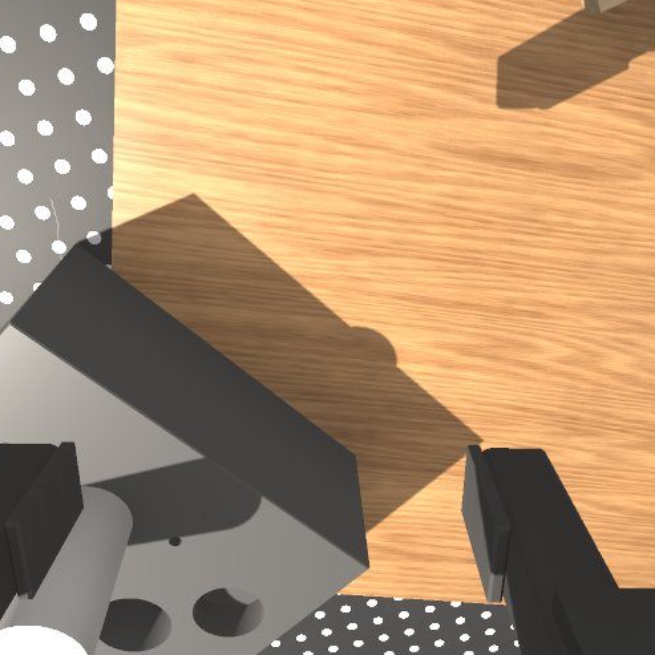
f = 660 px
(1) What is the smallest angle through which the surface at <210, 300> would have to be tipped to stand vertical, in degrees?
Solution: 90
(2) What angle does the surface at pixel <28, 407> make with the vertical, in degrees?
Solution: 90
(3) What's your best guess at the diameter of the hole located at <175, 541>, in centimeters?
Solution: 0.4
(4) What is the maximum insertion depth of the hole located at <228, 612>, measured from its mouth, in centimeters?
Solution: 1.3
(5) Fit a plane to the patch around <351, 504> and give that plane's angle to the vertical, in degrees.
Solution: 0
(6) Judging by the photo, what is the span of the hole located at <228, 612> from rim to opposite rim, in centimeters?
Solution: 2.6
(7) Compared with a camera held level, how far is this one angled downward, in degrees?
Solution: 62
